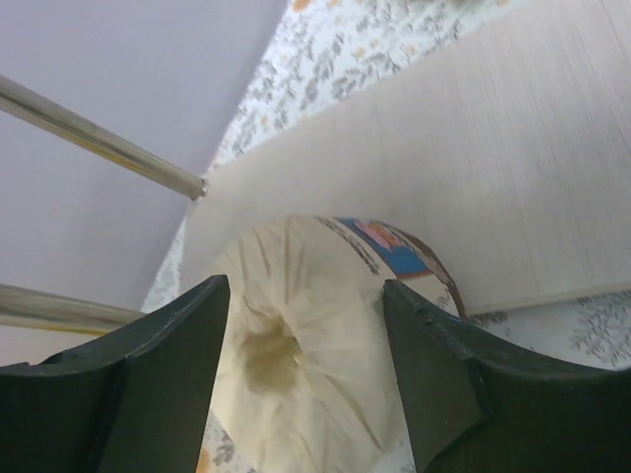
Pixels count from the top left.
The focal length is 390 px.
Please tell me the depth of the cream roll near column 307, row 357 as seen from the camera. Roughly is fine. The depth is 15 centimetres.
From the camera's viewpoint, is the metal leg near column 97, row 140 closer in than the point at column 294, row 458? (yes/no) no
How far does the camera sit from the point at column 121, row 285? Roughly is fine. The camera is 55 centimetres from the point at column 121, row 285.
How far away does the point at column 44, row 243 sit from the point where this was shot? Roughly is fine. Depth: 47 centimetres.
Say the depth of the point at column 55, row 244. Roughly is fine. That's 48 centimetres.
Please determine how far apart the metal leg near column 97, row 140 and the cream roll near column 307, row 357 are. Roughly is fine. Just about 29 centimetres.
